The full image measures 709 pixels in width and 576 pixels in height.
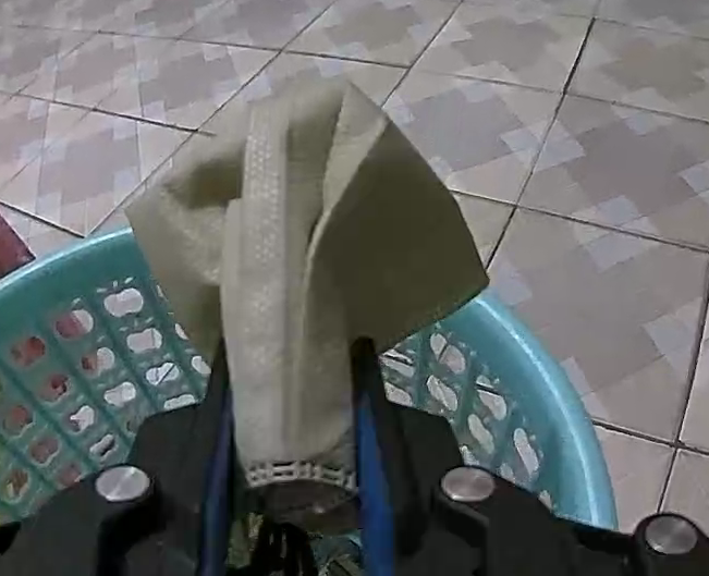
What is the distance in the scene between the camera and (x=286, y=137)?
0.410ft

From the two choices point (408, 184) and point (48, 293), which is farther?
point (48, 293)

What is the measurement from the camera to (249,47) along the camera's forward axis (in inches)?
54.41

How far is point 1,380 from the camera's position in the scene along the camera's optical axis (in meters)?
0.244

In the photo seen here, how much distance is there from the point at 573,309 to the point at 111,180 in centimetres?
80.5

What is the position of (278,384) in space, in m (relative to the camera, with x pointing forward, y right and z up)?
(0.097, -0.011, -0.014)

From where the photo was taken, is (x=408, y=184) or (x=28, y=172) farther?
(x=28, y=172)

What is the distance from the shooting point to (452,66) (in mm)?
1213

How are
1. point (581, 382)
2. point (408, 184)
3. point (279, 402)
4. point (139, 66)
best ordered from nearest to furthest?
point (279, 402) → point (408, 184) → point (581, 382) → point (139, 66)

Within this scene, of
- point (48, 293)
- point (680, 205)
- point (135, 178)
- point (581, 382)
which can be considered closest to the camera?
point (48, 293)

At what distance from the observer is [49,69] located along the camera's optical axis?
149.4 centimetres

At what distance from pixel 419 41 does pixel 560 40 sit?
0.289m

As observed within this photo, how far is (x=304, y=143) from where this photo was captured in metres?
0.125

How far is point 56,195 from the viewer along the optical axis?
1.129 meters

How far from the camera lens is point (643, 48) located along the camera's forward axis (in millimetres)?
1170

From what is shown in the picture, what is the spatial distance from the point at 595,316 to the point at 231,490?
2.554 feet

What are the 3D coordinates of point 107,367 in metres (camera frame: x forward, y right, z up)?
(0.279, -0.107, -0.037)

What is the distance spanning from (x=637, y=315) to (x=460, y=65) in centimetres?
63.7

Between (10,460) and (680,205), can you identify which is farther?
(680,205)

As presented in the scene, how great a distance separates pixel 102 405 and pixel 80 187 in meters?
0.951

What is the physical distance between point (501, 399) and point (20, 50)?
184.2cm

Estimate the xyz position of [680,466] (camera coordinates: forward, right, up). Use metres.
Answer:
(0.650, 0.352, -0.203)

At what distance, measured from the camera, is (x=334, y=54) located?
4.298ft
